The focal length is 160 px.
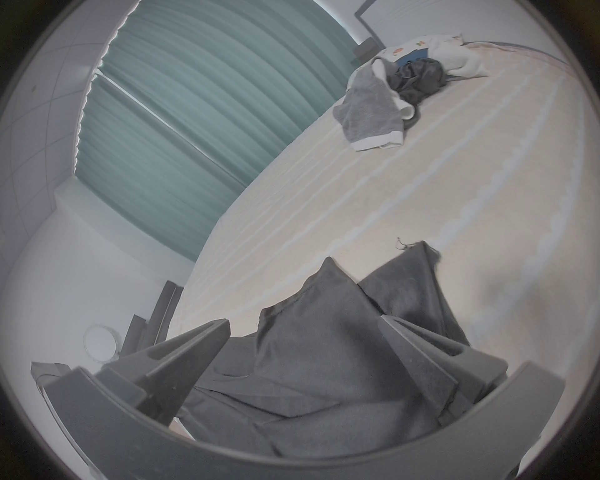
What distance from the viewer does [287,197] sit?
1.429 feet

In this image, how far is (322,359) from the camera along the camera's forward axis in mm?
126

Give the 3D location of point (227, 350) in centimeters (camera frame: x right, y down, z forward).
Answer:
(-12.7, 19.2, 23.4)

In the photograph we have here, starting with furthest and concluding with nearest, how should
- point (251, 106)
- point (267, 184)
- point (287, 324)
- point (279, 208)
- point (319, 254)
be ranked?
1. point (251, 106)
2. point (267, 184)
3. point (279, 208)
4. point (319, 254)
5. point (287, 324)

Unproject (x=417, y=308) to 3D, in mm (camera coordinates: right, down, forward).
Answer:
(86, 50, 97)

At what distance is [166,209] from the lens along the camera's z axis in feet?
5.561

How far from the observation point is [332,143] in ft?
1.433

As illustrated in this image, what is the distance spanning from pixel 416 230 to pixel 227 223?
98.2cm

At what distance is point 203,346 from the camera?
63 mm

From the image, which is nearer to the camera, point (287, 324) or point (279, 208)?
point (287, 324)

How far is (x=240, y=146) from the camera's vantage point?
1343 mm

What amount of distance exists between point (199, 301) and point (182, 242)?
2069 mm

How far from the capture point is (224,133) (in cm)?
124.9

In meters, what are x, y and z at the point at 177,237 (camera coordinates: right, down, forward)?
(-1.761, -0.043, 2.005)

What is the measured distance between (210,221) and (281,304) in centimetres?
203.2

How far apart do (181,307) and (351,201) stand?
990 mm

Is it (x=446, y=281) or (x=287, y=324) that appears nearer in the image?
(x=446, y=281)

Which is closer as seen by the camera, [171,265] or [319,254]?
[319,254]

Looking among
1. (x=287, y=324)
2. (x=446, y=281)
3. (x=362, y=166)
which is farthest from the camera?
(x=362, y=166)

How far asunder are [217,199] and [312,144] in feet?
4.875

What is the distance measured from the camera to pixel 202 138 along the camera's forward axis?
1.248 m

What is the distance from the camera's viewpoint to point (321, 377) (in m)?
0.113

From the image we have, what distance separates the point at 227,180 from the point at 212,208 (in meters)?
0.436
